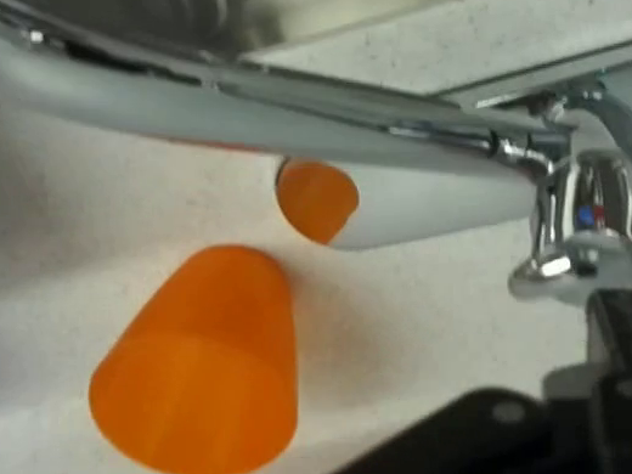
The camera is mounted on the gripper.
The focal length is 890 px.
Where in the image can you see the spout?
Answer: 167,101
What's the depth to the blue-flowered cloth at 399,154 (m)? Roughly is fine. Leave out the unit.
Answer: No blue-flowered cloth in this image.
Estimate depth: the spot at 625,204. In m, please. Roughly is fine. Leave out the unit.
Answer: 0.22
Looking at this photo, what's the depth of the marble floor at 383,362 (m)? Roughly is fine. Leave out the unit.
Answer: No marble floor in view.
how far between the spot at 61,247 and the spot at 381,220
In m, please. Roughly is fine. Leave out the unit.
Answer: 0.15
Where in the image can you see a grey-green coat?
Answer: Not in frame.
